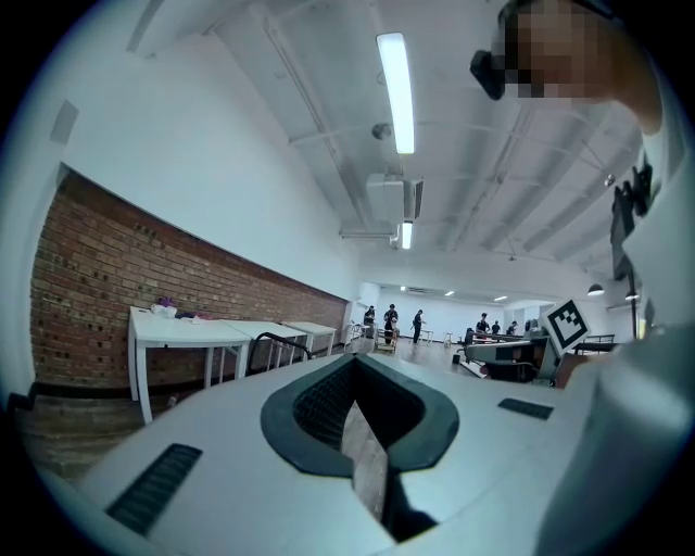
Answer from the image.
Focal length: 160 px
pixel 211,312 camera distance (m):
1.28
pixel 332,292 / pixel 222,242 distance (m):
2.54
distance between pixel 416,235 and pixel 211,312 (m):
4.46
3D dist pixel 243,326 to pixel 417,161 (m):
3.07
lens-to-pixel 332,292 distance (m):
3.57
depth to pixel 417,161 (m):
2.04
